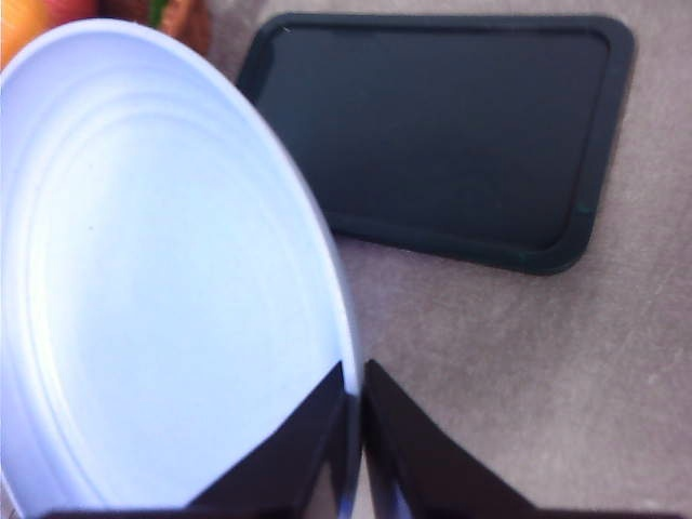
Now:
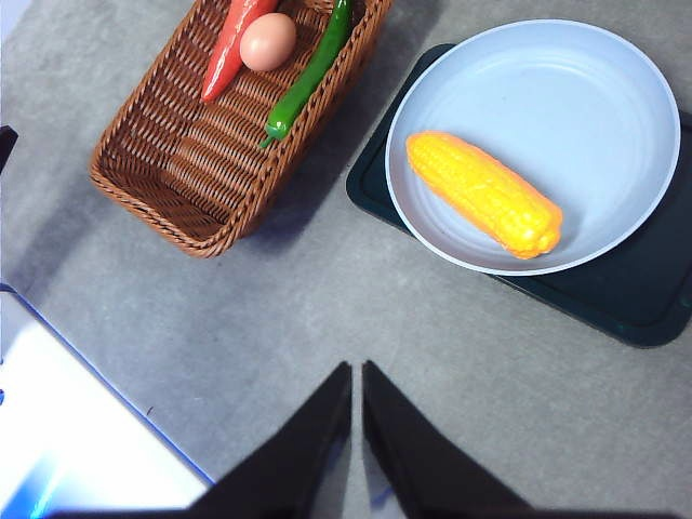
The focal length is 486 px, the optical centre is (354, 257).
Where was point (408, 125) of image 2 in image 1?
hidden
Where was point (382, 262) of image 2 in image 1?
hidden
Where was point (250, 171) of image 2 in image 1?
hidden
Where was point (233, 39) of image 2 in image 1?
hidden
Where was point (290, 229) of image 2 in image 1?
hidden
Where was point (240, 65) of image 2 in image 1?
hidden
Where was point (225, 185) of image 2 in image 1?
hidden
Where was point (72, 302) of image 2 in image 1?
out of view
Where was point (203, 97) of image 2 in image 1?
hidden
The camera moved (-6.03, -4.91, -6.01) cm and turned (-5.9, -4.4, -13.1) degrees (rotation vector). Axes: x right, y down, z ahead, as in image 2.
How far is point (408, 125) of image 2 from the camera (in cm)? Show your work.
Match in image 1: hidden, so can't triangulate
Depth: about 38.9 cm
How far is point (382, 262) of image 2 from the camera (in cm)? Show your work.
Match in image 1: hidden, so can't triangulate
Depth: about 39.2 cm
